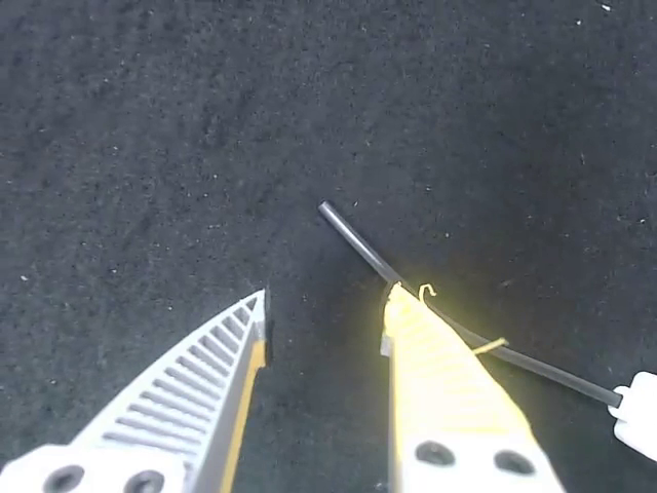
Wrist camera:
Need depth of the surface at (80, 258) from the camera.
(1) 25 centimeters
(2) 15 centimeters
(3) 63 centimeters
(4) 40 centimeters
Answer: 2
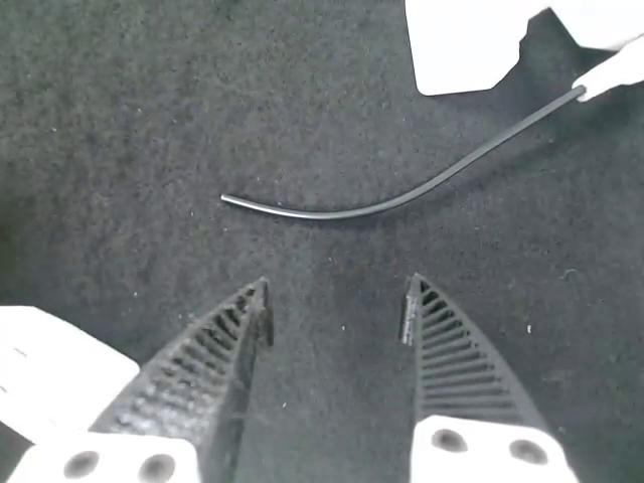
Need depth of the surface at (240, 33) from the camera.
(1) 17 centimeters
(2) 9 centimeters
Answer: 1
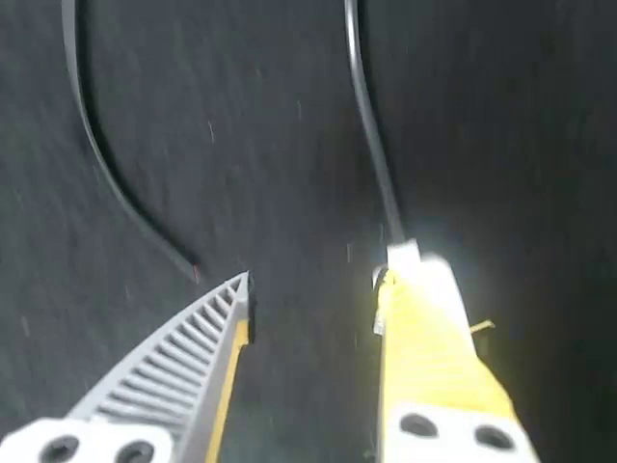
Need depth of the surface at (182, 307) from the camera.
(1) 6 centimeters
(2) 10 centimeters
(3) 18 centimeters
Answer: 3
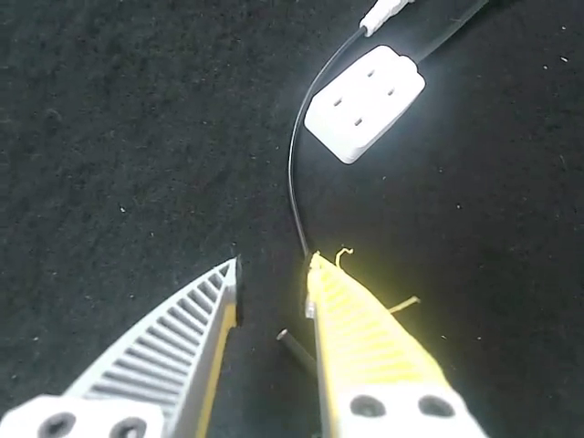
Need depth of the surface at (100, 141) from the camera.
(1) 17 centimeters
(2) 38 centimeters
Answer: 1
